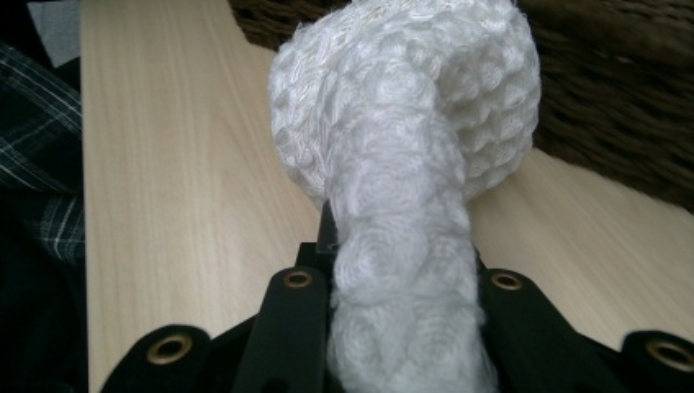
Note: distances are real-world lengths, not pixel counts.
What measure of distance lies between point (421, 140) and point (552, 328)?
42mm

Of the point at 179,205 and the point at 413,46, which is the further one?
the point at 179,205

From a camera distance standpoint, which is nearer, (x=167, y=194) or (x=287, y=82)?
(x=287, y=82)

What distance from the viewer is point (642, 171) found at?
0.500ft

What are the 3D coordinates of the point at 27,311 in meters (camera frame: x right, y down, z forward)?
(-0.190, 0.069, 0.210)

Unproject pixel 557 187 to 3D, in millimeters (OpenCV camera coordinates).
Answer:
(98, -4, 165)

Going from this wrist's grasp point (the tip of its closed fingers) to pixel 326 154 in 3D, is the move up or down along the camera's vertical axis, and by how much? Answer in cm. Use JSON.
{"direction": "up", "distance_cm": 1.7}

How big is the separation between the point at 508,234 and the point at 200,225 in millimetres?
137

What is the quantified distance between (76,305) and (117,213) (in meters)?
0.106

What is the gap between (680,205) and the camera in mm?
156

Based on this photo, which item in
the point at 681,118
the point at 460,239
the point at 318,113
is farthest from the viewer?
the point at 681,118

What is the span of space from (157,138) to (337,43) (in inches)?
5.20

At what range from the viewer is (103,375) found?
13.3cm

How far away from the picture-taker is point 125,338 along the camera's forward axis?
0.455ft

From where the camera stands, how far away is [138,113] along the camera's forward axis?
7.68 inches

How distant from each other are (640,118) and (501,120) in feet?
0.263

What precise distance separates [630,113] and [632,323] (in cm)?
8.1

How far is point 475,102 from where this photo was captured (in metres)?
0.092

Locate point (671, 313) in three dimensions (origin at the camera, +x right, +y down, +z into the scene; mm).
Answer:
(126, 45, 137)

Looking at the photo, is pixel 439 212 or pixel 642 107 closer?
pixel 439 212

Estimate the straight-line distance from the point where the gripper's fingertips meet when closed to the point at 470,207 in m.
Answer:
0.068

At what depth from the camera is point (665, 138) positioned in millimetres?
137

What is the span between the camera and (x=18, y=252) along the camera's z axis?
220 mm

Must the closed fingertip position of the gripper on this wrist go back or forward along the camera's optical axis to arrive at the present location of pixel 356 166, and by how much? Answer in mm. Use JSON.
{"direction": "back", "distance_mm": 37}

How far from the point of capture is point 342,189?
77 millimetres

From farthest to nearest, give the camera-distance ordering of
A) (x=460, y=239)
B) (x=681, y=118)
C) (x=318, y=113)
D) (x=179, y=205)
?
1. (x=179, y=205)
2. (x=681, y=118)
3. (x=318, y=113)
4. (x=460, y=239)

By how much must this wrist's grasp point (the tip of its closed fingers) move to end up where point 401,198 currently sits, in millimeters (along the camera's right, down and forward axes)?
(2, -6, -43)
